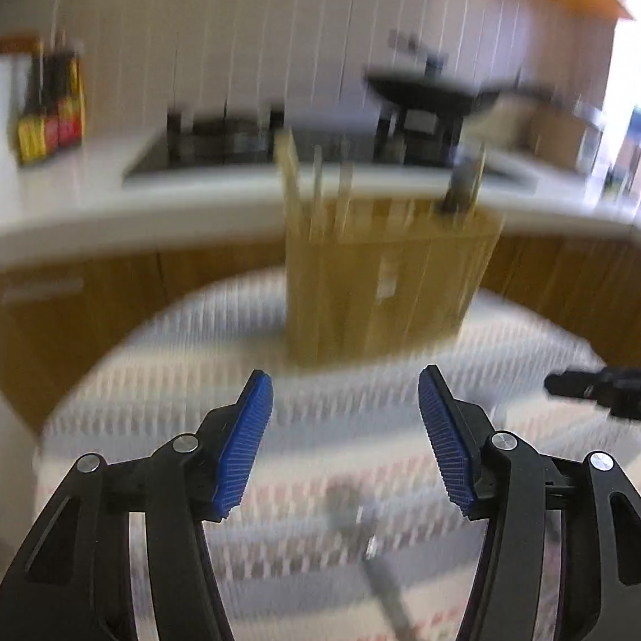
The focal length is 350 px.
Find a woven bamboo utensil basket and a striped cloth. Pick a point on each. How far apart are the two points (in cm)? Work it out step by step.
Woven bamboo utensil basket: pixel (382, 275), depth ≈ 26.1 cm
Striped cloth: pixel (345, 546), depth ≈ 18.6 cm
Difference across the image ≈ 18.6 cm
Depth difference = 26.1 − 18.6 = 7.5 cm
Straight-line distance = √(difference across the image² + depth difference²) = √(18.6² + 7.5²) = 20.1 cm
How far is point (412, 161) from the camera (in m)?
0.57
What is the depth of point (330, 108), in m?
0.86
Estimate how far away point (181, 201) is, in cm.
32.1
